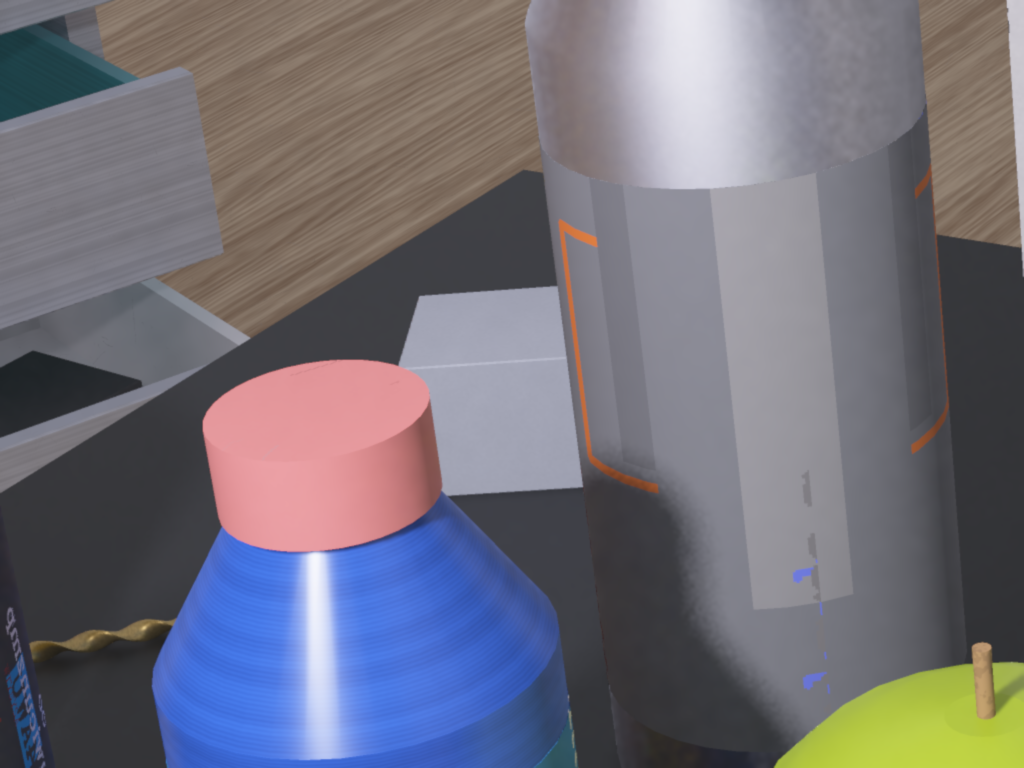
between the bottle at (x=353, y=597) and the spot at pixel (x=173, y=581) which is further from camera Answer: the spot at pixel (x=173, y=581)
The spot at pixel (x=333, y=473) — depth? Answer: around 0.420 meters
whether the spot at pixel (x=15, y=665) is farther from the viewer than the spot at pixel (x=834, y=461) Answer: nope
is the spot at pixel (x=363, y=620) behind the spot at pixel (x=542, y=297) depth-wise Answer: nope
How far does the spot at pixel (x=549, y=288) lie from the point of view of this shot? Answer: around 0.685 meters
